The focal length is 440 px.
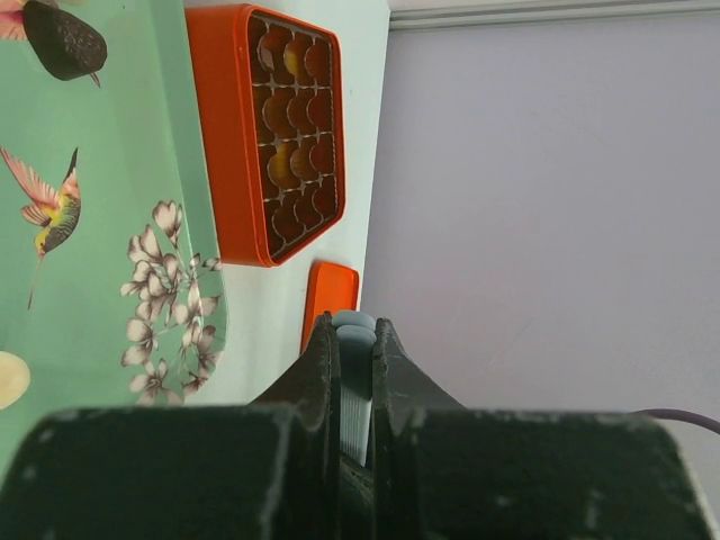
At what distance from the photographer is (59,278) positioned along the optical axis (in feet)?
0.742

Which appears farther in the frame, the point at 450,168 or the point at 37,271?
the point at 450,168

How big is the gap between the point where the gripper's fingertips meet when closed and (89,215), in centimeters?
18.1

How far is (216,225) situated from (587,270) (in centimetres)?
66.9

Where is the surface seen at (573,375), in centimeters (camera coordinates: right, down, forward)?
(36.8, 18.0, 76.8)

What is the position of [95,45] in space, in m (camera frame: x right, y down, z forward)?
(-0.132, -0.112, 0.214)

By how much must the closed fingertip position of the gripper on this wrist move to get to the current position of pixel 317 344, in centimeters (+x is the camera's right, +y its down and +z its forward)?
(-1.0, 0.1, -3.7)

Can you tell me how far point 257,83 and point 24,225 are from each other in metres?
0.183

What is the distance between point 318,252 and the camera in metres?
0.584

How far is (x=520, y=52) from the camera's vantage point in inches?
32.03

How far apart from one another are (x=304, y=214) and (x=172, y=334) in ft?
0.552

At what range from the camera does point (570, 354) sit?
2.528 ft

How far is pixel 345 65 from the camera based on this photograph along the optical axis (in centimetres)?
62.2

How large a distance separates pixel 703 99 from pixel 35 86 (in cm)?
91.8

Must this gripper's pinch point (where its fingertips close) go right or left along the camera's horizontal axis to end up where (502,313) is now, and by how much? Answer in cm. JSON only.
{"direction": "right", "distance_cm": 25.5}

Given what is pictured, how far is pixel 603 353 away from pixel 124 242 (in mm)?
762

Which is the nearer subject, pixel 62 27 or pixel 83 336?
pixel 62 27

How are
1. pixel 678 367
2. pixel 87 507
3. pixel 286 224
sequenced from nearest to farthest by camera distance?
pixel 87 507, pixel 286 224, pixel 678 367

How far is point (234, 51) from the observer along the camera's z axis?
0.277 metres

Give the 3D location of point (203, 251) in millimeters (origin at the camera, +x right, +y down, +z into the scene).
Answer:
(-121, -16, 330)

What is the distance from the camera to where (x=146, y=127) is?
273 mm

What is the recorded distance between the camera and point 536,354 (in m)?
0.786

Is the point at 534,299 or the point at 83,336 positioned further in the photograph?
the point at 534,299

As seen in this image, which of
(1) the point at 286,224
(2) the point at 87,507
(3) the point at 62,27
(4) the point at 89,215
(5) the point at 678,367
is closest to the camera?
(2) the point at 87,507

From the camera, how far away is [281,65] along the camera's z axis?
0.355m

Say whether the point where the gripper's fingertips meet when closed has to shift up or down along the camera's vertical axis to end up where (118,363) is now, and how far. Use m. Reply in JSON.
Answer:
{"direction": "down", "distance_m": 0.038}

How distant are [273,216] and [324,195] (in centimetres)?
10.8
